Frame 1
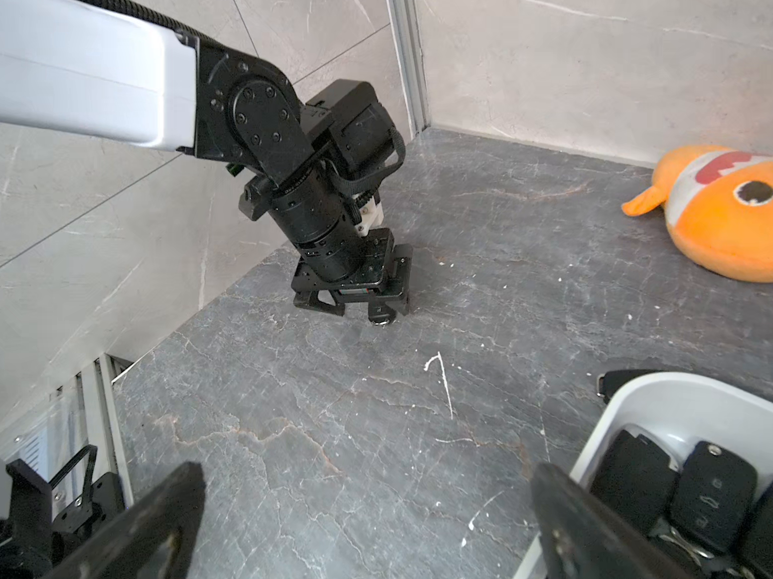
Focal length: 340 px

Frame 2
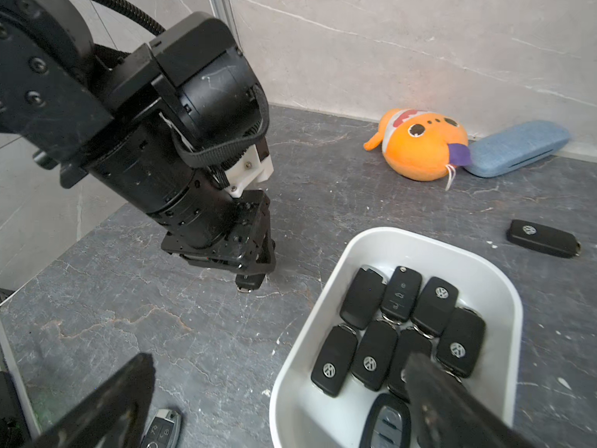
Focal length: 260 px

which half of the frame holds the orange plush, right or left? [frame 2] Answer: Right
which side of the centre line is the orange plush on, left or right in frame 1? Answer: Right
